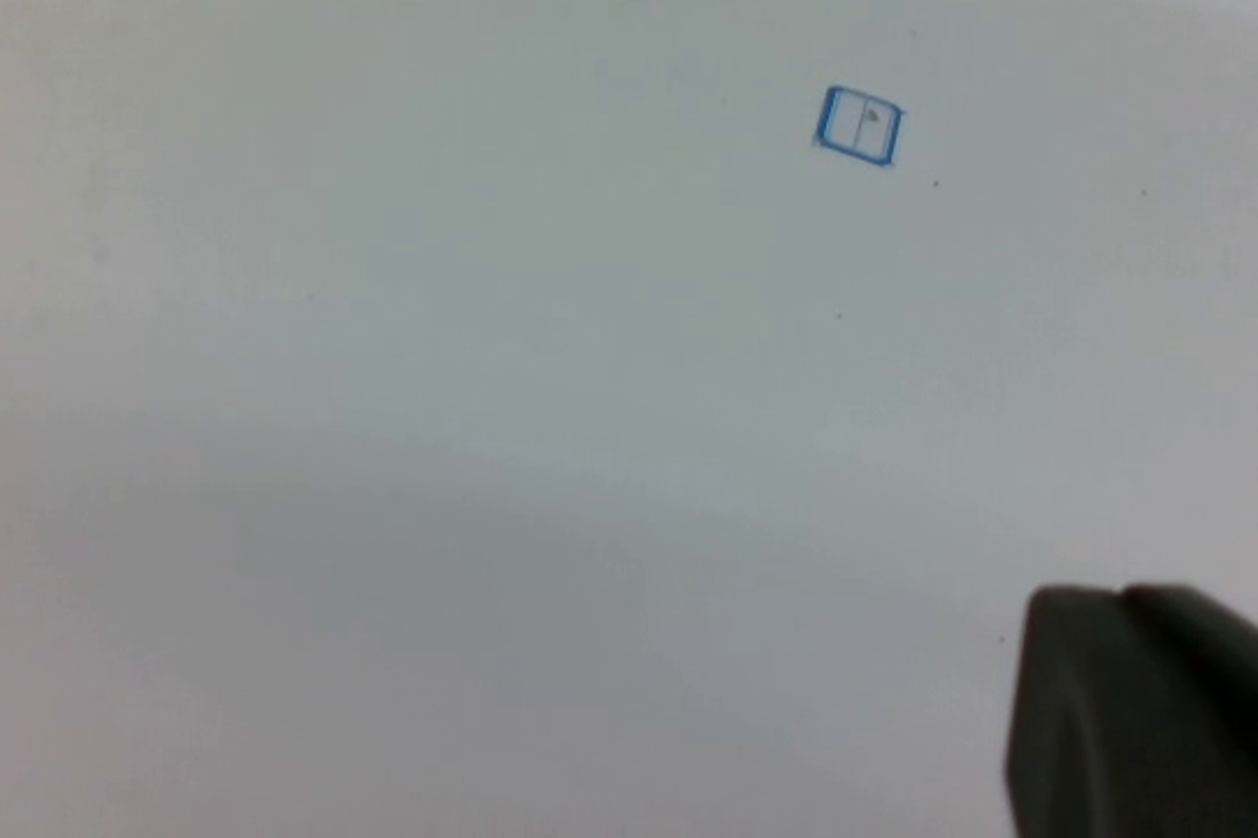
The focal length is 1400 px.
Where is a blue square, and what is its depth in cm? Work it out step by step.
Location: (857, 124)
Edge pixels: (823, 113), (898, 138)
Apparent size = sqrt((898 - 823)^2 + (138 - 113)^2) = 79 px
Actual size: about 2.2 cm
Distance = focal length * actual size / apparent size = 1400 * 2.2 / 79 = 39.0 cm
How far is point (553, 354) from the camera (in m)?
0.300
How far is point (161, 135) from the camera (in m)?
0.321
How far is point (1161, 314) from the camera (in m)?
0.359
